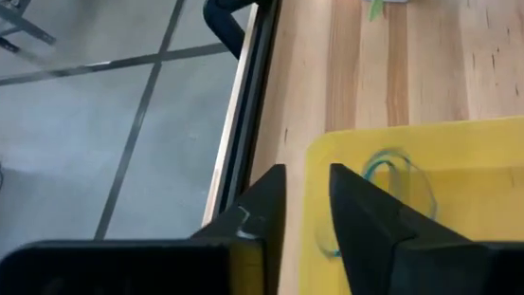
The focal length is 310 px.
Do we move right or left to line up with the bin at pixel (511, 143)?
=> Right.
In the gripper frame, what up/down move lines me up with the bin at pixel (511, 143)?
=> Down: 0.023 meters.
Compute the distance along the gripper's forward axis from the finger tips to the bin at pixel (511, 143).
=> Around 0.087 meters.
